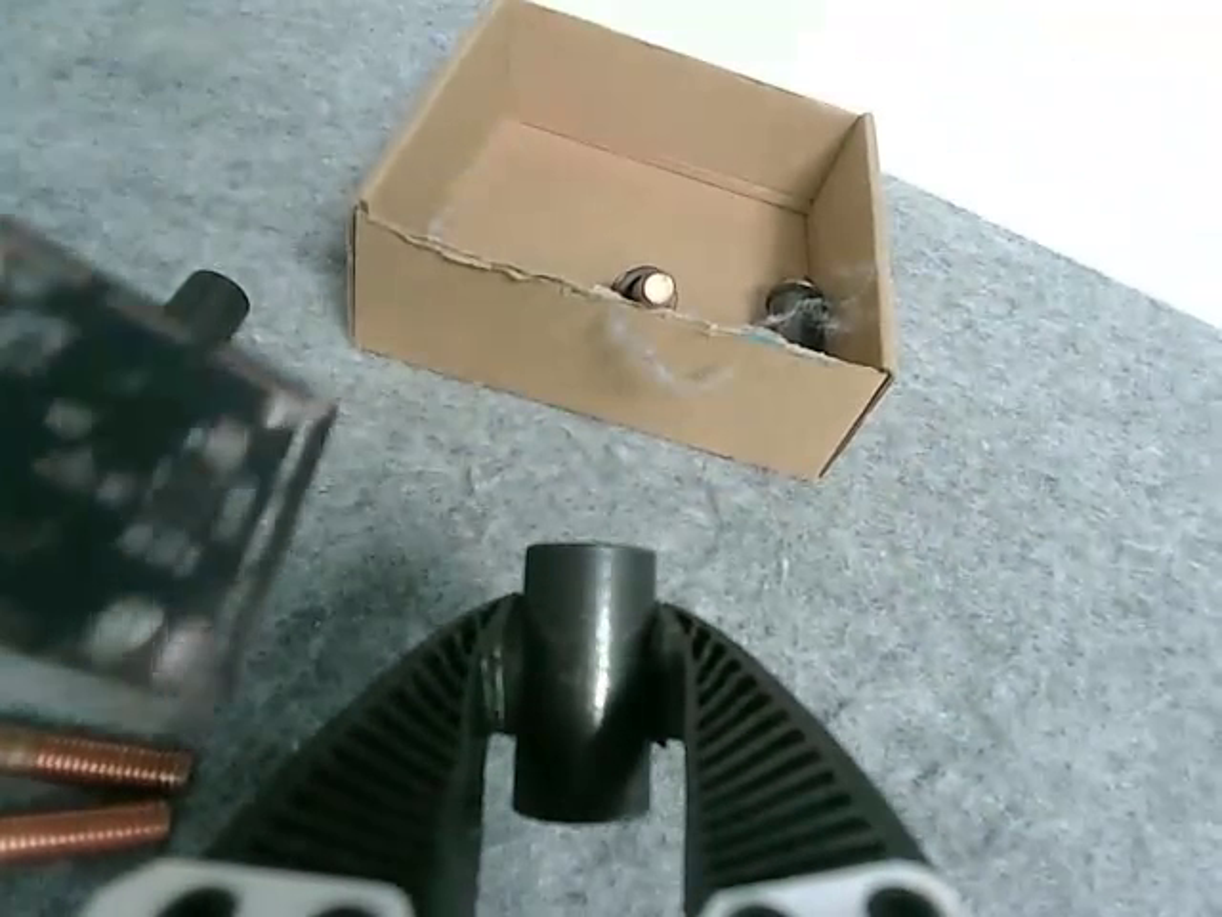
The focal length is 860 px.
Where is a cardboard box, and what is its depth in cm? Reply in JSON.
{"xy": [613, 373], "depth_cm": 24.5}
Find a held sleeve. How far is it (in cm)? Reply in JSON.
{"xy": [589, 600], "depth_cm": 12.1}
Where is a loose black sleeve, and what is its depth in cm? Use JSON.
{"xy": [205, 298], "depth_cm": 23.4}
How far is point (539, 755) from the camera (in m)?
0.117
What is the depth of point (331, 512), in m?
0.218
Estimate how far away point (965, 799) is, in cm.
21.4
